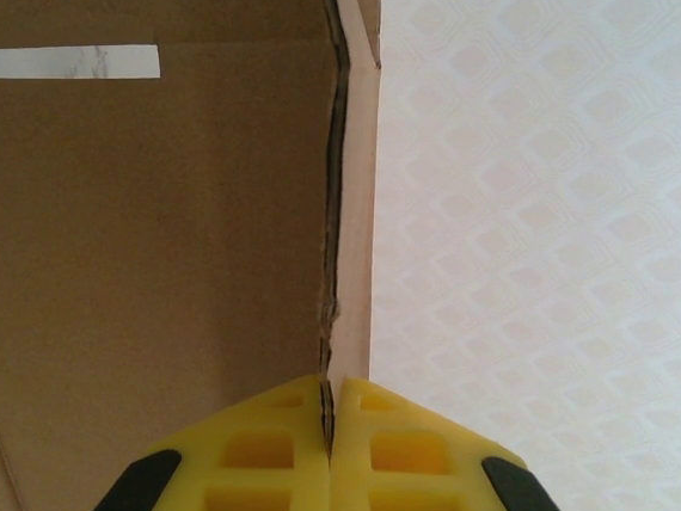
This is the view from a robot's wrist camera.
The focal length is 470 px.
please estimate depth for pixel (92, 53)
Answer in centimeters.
about 20.2cm
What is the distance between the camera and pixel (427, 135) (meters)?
about 0.427m
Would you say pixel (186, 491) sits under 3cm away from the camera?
nope
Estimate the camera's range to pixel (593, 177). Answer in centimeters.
about 38.5cm
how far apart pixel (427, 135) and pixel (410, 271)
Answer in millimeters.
about 146mm
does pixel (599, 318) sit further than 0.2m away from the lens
yep
